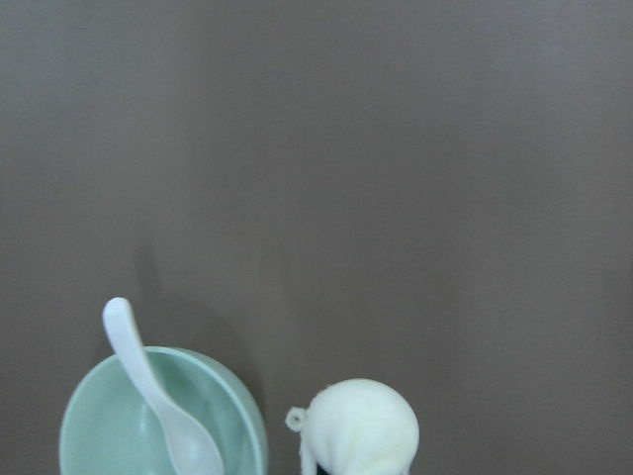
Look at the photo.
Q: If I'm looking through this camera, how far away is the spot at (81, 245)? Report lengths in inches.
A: 13.8
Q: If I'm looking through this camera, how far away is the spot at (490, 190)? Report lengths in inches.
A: 11.1
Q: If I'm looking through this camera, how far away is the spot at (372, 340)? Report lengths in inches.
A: 11.6
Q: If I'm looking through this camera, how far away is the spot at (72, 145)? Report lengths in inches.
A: 14.1
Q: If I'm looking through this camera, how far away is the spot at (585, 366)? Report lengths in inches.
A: 10.5
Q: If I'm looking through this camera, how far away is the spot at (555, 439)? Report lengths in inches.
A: 10.5
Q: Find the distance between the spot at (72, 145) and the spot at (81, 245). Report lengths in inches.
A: 3.1
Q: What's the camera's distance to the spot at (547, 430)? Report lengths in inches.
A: 10.6
